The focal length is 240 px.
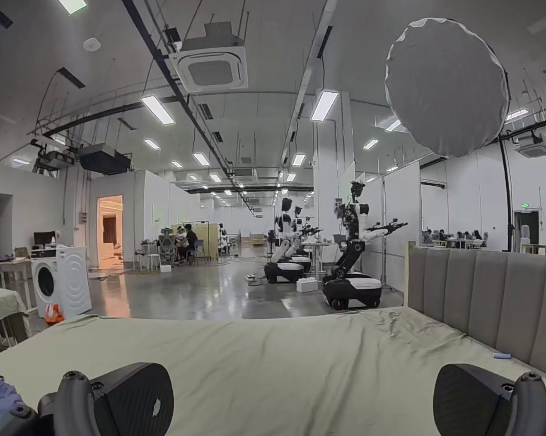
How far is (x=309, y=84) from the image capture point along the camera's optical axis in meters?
6.146

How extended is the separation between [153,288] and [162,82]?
16.986ft

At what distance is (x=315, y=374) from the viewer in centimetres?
56.9

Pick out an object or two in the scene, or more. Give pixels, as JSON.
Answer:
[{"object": "grey padded headboard", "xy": [520, 303]}]

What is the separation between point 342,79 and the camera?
5779mm

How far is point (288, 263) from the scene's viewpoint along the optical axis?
4285mm

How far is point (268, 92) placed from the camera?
6.560 m

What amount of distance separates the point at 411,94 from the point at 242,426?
171.6cm

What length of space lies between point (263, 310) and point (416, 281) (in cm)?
203.1

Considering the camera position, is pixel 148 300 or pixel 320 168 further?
pixel 320 168

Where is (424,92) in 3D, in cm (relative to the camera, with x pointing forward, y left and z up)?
(107.9, -84.0, 77.9)

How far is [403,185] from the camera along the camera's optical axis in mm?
2844

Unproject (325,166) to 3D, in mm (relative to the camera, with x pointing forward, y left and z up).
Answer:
(6537, -1464, 1482)

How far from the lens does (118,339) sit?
0.783m

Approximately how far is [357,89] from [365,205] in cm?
538.9

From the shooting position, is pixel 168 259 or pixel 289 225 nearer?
pixel 289 225

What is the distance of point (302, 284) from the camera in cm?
344.4

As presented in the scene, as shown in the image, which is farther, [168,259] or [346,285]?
[168,259]
